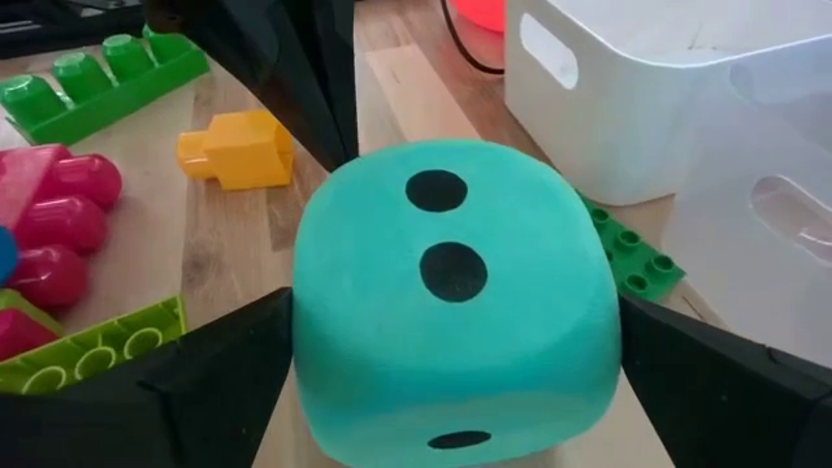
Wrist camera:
If the photo were flipped vertically, which side would the long green brick at pixel (53, 116) be on, right or left?
A. left
B. right
A. left
In Hebrew reading order, which of the long green brick at pixel (53, 116) or the teal die at pixel (458, 332) would be read last?
A. the long green brick
B. the teal die
A. the long green brick
Judging sizes from this photo as if everything were the same distance away, would you overestimate or underestimate the size of the long green brick at pixel (53, 116) relative to the teal die at pixel (458, 332)?
A. underestimate
B. overestimate
A. underestimate
If a printer prints this photo starting from its top edge, which of the teal die at pixel (458, 332) or the long green brick at pixel (53, 116) gets printed first?
A. the long green brick
B. the teal die
A. the long green brick
If the two objects were slid sideways until they lined up along the camera's line of sight, which would be blocked from view, the long green brick at pixel (53, 116) or the teal die at pixel (458, 332)?
A. the long green brick
B. the teal die
A. the long green brick
